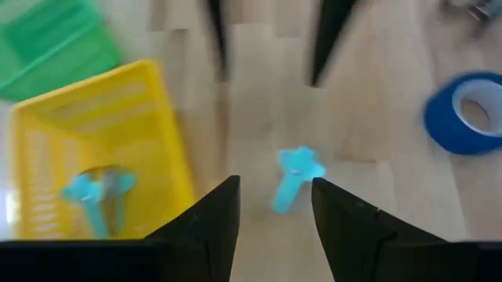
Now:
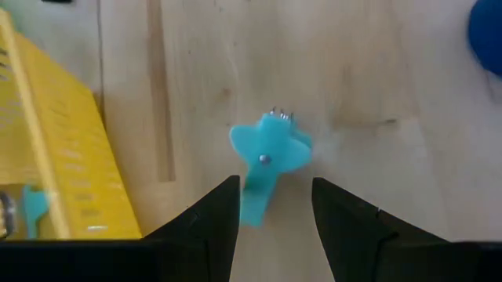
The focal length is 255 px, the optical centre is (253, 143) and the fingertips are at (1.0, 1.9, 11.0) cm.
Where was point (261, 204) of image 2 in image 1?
[292, 198]
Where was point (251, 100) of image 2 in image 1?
[284, 133]
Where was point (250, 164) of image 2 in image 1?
[287, 174]
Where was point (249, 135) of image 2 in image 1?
[292, 157]
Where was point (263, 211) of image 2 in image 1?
[290, 205]
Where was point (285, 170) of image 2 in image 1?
[307, 180]
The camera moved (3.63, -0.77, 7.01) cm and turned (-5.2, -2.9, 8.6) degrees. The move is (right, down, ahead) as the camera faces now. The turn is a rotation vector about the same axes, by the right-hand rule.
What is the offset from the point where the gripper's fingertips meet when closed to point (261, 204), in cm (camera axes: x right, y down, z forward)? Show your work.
Match in image 1: (292, 198)
Lens distortion: small
Without the rotation = (292, 198) rotated by (5.2, 2.9, -8.6) degrees = (311, 167)
Parallax in x = 311 - 261 = 50 px
Pixels from centre = 311 - 253 = 58 px
Depth = (focal length * move right - pixels from centre * move ahead) / parallax = (255 * 3.63 - 58 * 7.01) / 50 = (925.65 - 406.58) / 50 = 519.07 / 50 = 10.4 cm
Right of the camera = (x - centre x) * depth / focal length = (261 - 253) * 10.4 / 255 = 0.3 cm
Down from the camera = (y - centre y) * depth / focal length = (204 - 143) * 10.4 / 255 = 2.5 cm
Offset = (right, down, depth) - fingertips = (0.3, 2.5, 10.4) - (1.0, 1.9, 11.0) = (-0.7, 0.6, -0.6) cm
Between the fingers? yes
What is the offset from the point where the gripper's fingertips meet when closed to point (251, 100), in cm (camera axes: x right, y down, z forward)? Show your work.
Match in image 1: (284, 133)
Lens distortion: small
Without the rotation = (284, 133) rotated by (5.2, 2.9, -8.6) degrees = (294, 104)
Parallax in x = 294 - 251 = 43 px
Pixels from centre = 294 - 253 = 41 px
Depth = (focal length * move right - pixels from centre * move ahead) / parallax = (255 * 3.63 - 41 * 7.01) / 43 = (925.65 - 287.41) / 43 = 638.24 / 43 = 14.8 cm
Right of the camera = (x - centre x) * depth / focal length = (251 - 253) * 14.8 / 255 = -0.1 cm
Down from the camera = (y - centre y) * depth / focal length = (100 - 143) * 14.8 / 255 = -2.5 cm
Offset = (right, down, depth) - fingertips = (-0.1, -2.5, 14.8) - (1.0, 1.9, 11.0) = (-1.1, -4.4, 3.8) cm
Between the fingers? no
